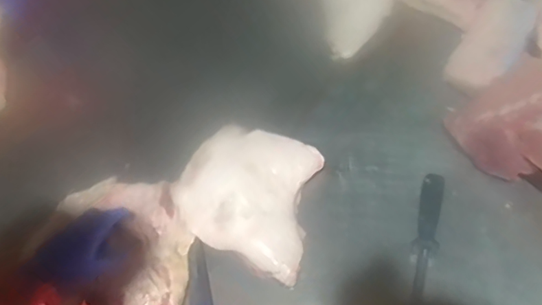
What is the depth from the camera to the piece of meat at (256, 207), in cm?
72.5
